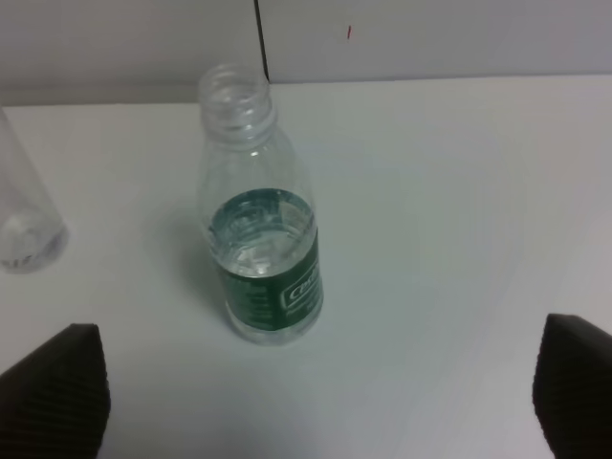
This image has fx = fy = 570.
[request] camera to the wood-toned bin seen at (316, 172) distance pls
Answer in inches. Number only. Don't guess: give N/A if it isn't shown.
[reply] N/A
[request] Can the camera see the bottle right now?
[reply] yep
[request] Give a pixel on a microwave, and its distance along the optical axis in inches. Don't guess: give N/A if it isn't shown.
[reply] N/A
